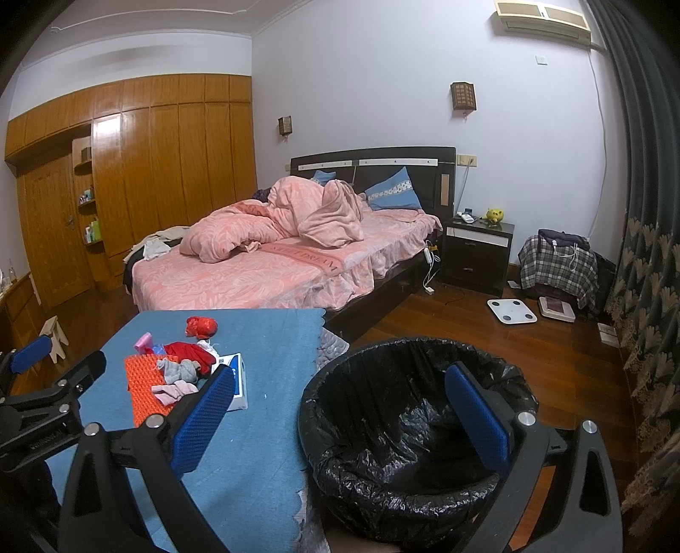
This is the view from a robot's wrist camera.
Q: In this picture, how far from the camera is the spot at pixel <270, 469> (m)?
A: 0.26
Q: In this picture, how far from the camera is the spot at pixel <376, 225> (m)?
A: 1.62
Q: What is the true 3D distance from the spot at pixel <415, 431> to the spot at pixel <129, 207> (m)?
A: 3.33
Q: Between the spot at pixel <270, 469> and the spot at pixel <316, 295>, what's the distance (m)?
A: 0.80
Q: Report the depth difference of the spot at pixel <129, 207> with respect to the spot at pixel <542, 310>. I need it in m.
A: 0.83
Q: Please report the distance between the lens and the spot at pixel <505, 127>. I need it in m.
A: 1.39
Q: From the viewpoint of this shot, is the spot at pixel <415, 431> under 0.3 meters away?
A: No
